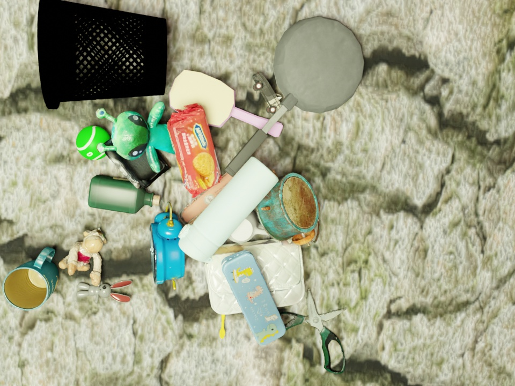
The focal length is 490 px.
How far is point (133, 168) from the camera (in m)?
0.919
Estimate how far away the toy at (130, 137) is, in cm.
90.5
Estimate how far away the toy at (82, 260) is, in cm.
96.8
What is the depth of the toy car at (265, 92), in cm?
93.5
